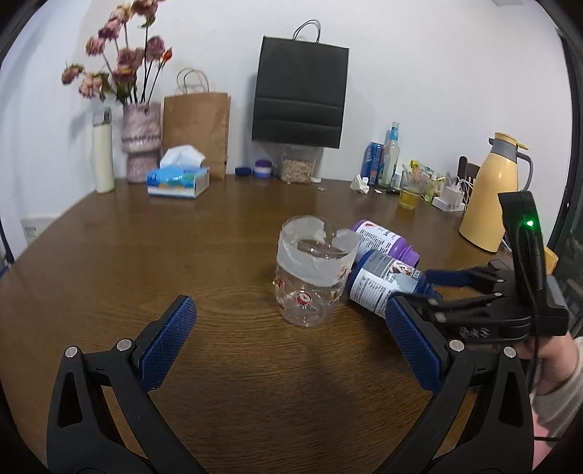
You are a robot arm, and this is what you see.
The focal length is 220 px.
between the surface at (x=247, y=107) and the surface at (x=133, y=331) which is further from camera
surface at (x=247, y=107)

What's the z-distance of the surface at (x=462, y=204) from the camera? (Unit: centimeters) Number only.
70.0

Tell me the distance from the viewpoint to the surface at (x=317, y=94). (Unit: centimeters) Number only.
52.8

distance from camera to the surface at (x=184, y=65)? (Unit: centimeters) Number only.
49.5

Now determine: the surface at (x=230, y=180) or the surface at (x=190, y=272), which is farther from the camera?
surface at (x=230, y=180)

The surface at (x=190, y=272) from the surface at (x=247, y=107), distance? (Unit: centimeters) Number only.
56.9

Length of the straight line joining the surface at (x=184, y=65) and the surface at (x=462, y=204)? (Unit: centimeters) Number only.
111.8

